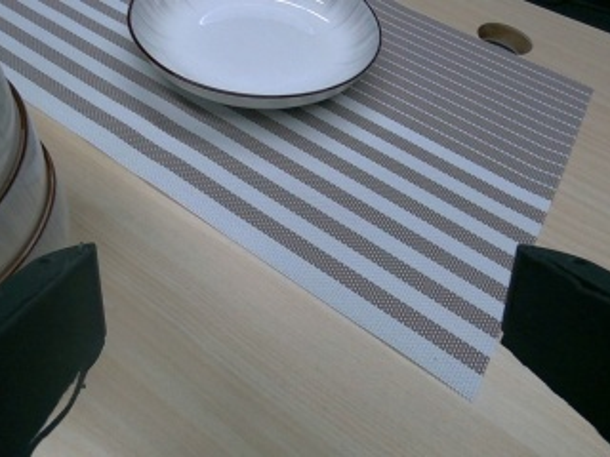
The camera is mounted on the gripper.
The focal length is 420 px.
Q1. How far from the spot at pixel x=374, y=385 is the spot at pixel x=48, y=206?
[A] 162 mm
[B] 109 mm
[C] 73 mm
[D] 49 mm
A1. [A] 162 mm

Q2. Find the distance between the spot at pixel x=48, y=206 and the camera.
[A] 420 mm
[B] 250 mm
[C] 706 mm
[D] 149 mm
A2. [D] 149 mm

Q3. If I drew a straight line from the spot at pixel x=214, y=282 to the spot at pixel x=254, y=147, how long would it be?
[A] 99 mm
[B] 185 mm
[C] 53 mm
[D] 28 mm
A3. [A] 99 mm

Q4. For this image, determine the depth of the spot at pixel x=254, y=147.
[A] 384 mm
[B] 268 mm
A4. [B] 268 mm

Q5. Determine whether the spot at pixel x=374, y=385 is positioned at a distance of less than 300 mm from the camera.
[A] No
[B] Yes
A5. [B] Yes

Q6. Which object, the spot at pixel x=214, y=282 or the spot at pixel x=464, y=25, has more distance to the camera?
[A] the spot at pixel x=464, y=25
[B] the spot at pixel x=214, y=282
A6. [A] the spot at pixel x=464, y=25

